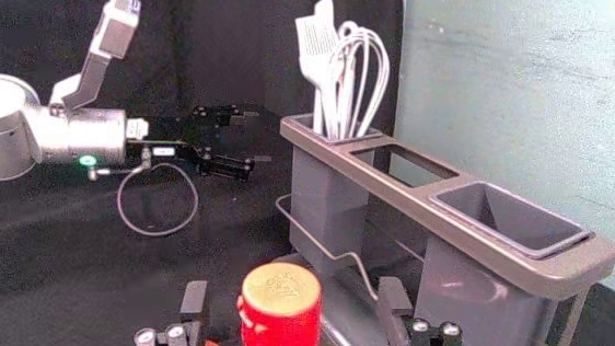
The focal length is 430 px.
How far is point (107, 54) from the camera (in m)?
0.364
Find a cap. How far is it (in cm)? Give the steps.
Location: (280, 295)
Edge pixels: (238, 311), (319, 315)
Size in pixels = √((319 - 238)² + (315 - 311)²) = 81 px
Actual size ≈ 2.9 cm
Distance from the camera = focal length × actual size / size in pixels = 430 × 2.9 / 81 = 15.4 cm
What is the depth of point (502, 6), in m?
0.751
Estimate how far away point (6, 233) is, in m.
0.482
